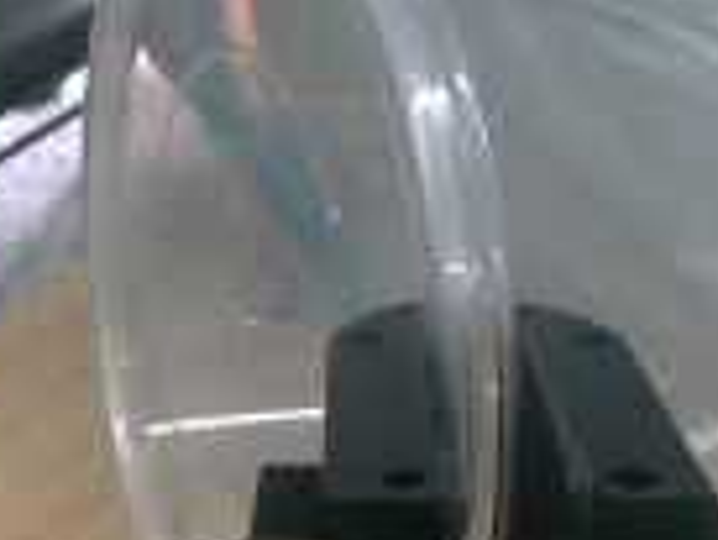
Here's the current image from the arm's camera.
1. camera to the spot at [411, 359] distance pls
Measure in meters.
around 0.099 meters
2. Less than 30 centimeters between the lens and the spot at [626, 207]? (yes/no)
yes
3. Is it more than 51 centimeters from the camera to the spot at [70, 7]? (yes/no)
yes
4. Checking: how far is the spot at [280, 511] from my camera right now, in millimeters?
around 85 millimeters
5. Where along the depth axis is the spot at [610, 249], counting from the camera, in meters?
around 0.219 meters
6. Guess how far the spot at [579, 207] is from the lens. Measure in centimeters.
around 21.7 centimeters
